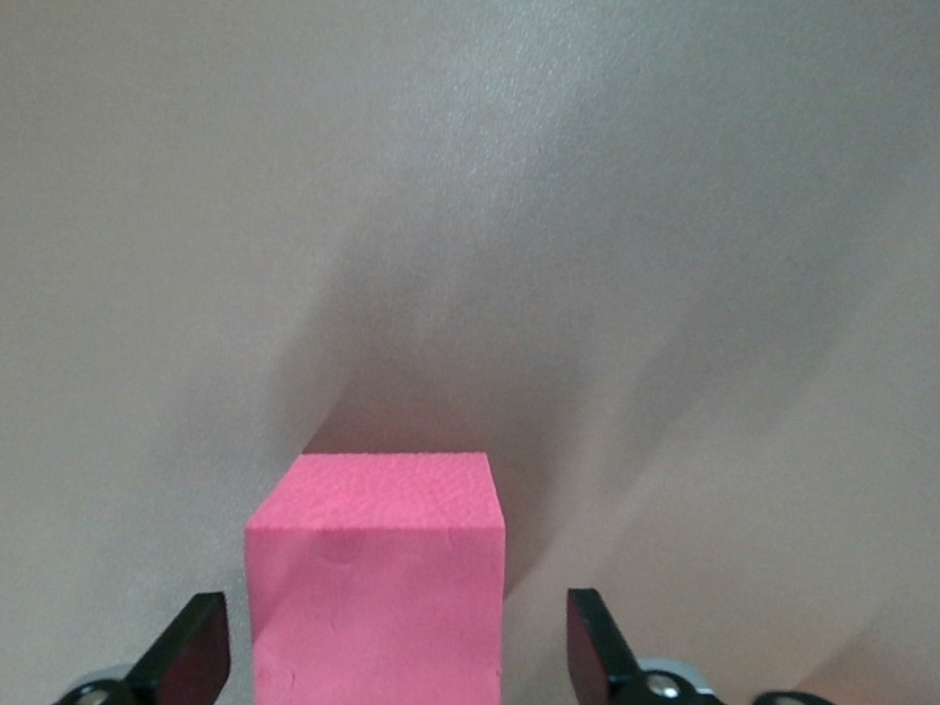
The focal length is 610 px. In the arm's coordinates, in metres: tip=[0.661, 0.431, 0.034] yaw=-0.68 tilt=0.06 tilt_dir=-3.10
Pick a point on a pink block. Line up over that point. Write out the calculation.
Pink block: pixel (376, 552)
Spot straight below the gripper: (398, 604)
Offset right in the image ≈ -0.001 m
Offset up in the image ≈ 0.027 m
Image right, in the arm's axes = (cos(yaw), sin(yaw)) = (cos(-0.68), sin(-0.68)) = (0.778, -0.629)
Image up, in the arm's axes = (-sin(yaw), cos(yaw)) = (0.629, 0.778)
Move = offset right × image right + offset up × image up = -0.001 × (0.778, -0.629) + 0.027 × (0.629, 0.778) = (0.016, 0.022) m
Goal = tip + move = (0.661, 0.431) + (0.016, 0.022) = (0.677, 0.453) m
Distance to move = √(0.016² + 0.022²) = 0.027 m
Lined up already (within 0.02 m)? 0.027 ≥ 0.02, so no
